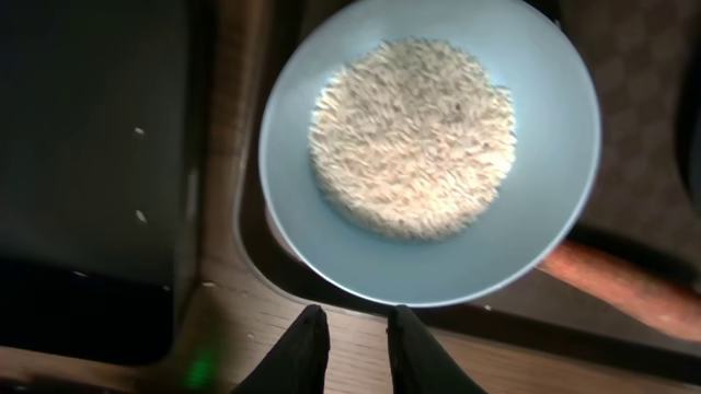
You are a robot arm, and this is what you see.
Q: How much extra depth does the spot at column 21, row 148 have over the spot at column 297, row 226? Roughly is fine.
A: 1 inch.
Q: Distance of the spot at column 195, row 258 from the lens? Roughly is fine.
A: 8 inches.
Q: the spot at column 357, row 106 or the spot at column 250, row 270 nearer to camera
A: The spot at column 357, row 106.
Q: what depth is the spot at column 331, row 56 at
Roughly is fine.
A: 6 inches.
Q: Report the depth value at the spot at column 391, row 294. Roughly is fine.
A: 6 inches.
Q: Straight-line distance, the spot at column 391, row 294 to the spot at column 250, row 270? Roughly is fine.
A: 4 inches.
